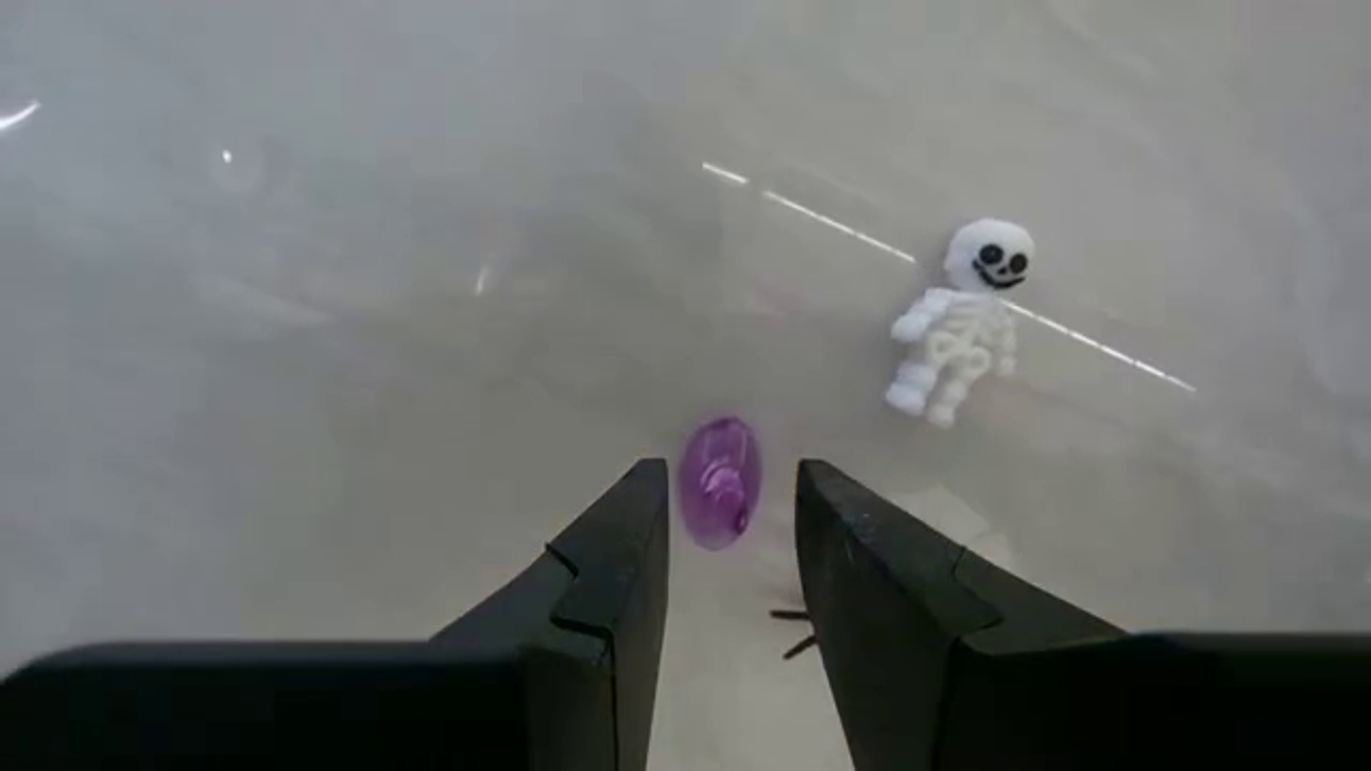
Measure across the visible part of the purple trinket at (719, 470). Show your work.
Physical size ≈ 2.4 cm
Endpoints: (719, 418), (719, 549)
Size in the image = 549 − 418 = 131 px
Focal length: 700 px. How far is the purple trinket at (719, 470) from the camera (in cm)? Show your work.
Depth = focal length × physical size ÷ size in the image = 700 × 2.4 ÷ 131 = 12.8 cm
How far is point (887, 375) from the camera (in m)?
0.128
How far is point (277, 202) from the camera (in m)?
0.113
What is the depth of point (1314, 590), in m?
0.145
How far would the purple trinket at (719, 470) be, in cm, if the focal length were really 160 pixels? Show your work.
Depth = focal length × physical size ÷ size in the image = 160 × 2.4 ÷ 131 = 2.9 cm
